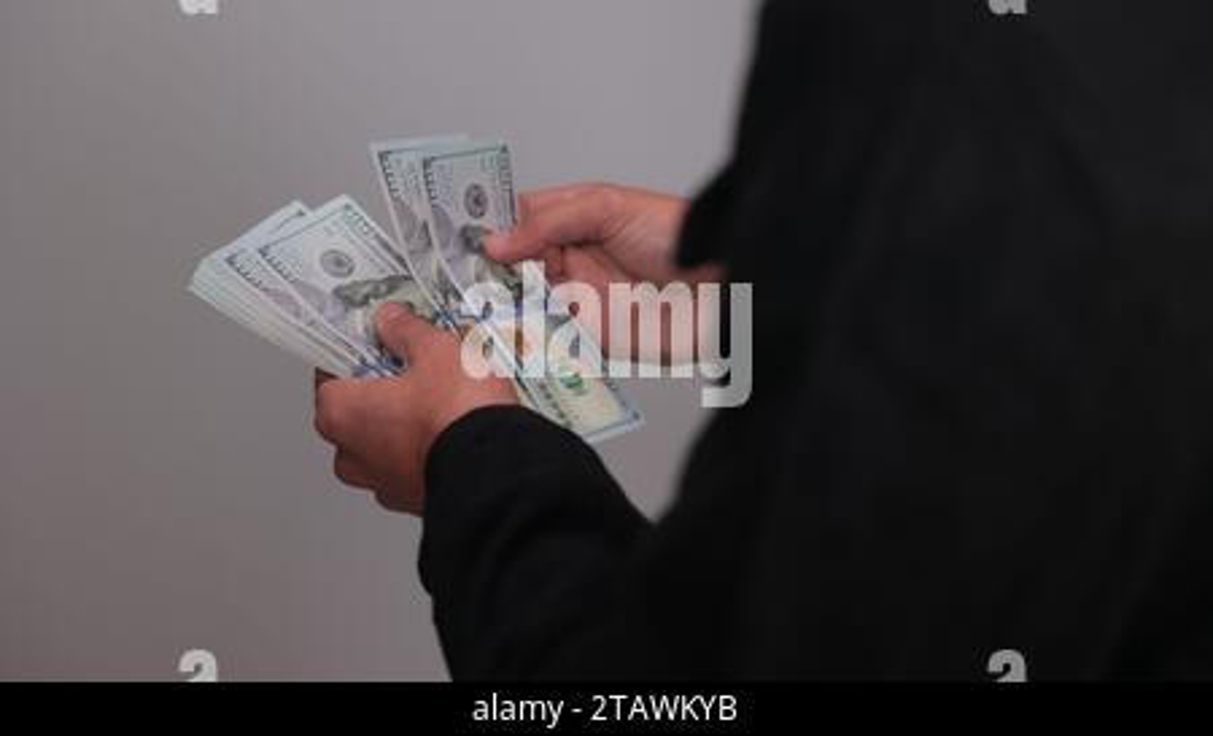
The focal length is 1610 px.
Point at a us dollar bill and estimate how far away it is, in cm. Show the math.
Pixel: (467, 265)
Edges: (435, 149), (602, 438)
Apparent size = √((602 - 435)² + (438 - 149)²) = 334 px
Actual size ≈ 14.8 cm
Depth = focal length × actual size / apparent size = 1610 × 14.8 / 334 = 71.3 cm
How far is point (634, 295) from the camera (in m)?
0.716
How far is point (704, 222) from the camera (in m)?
0.412
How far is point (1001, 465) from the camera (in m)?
0.395
